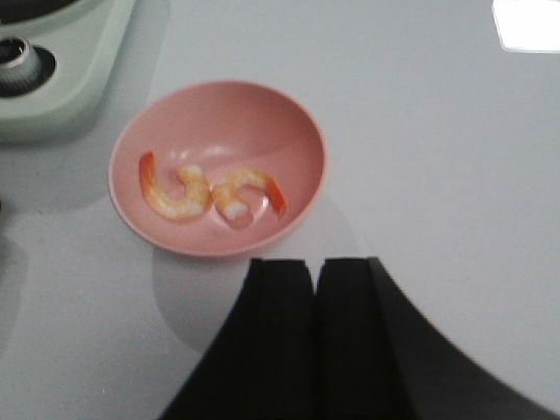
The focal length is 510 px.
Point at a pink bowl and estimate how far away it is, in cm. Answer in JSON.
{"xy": [221, 126], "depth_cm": 37.2}
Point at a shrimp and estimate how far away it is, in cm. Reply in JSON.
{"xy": [196, 199], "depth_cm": 35.2}
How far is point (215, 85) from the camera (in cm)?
35.6
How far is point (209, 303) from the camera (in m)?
0.328
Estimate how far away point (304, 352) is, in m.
0.083
